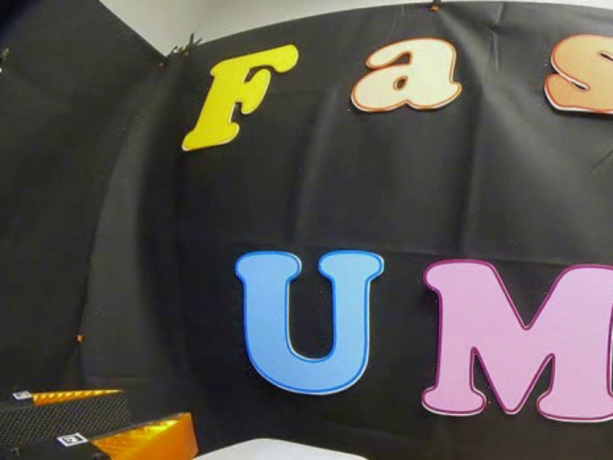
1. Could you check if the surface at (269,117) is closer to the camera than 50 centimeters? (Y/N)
N.
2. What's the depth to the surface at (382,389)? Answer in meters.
Around 0.722 meters.
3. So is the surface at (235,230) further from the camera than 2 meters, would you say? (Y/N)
N.
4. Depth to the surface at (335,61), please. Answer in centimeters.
Around 89.6 centimeters.
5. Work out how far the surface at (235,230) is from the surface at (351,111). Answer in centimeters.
Around 36.3 centimeters.
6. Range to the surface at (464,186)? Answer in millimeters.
Around 709 millimeters.
